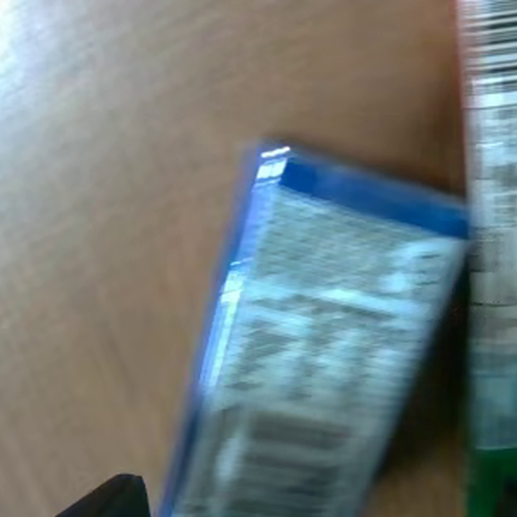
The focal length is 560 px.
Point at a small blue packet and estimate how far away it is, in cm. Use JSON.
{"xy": [343, 259], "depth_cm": 8.9}
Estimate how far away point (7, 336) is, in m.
0.108
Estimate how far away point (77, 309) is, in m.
0.108
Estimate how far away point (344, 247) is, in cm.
8.9
